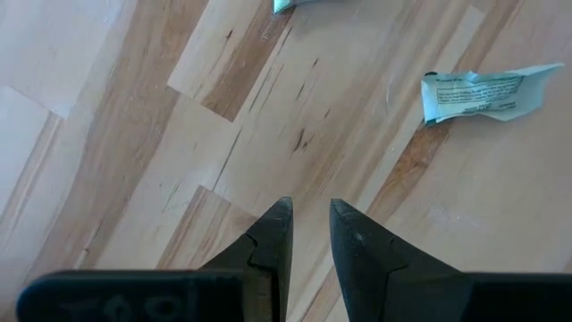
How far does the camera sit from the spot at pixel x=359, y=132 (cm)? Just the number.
15.7
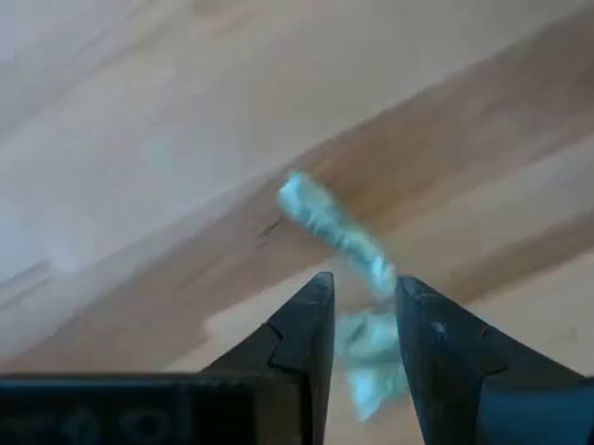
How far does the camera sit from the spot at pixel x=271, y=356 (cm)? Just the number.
6.3
